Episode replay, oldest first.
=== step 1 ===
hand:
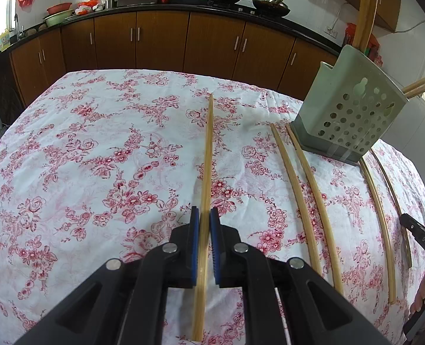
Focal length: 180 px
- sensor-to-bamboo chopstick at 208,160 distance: 0.161 m
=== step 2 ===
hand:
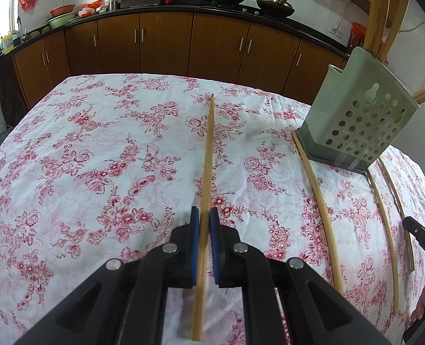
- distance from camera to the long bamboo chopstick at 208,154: 0.166 m
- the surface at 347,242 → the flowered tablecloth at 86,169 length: 0.252 m
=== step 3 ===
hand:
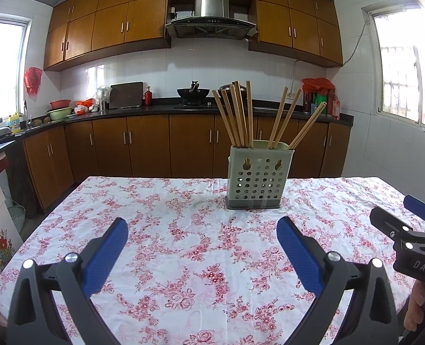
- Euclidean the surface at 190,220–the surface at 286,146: 0.252 m
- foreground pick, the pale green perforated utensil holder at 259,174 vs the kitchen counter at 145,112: the pale green perforated utensil holder
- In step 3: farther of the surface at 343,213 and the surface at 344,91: the surface at 344,91
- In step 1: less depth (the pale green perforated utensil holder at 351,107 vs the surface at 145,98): the pale green perforated utensil holder at 351,107
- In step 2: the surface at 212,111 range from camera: 0.212 m
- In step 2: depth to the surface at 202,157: 0.163 m
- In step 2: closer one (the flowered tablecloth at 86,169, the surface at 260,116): the flowered tablecloth at 86,169
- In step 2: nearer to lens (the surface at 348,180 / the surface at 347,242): the surface at 347,242
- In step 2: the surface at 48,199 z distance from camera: 0.106 m
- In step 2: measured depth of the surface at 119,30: 0.858 m
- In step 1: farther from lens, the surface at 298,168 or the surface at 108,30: the surface at 108,30
